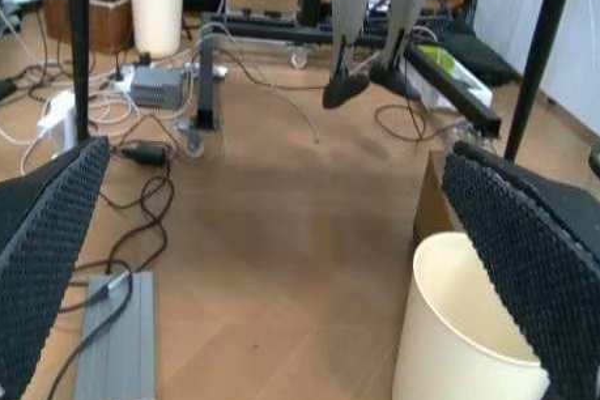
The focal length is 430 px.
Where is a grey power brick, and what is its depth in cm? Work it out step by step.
Position in the image: (118, 354)
Edges: (81, 352), (156, 352)
Size in pixels = 156 - 81 = 75 px
Actual size ≈ 13.5 cm
Distance = focal length × actual size / size in pixels = 430 × 13.5 / 75 = 77.4 cm
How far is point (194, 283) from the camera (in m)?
0.98
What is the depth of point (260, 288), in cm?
99.0
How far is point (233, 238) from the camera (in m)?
1.10
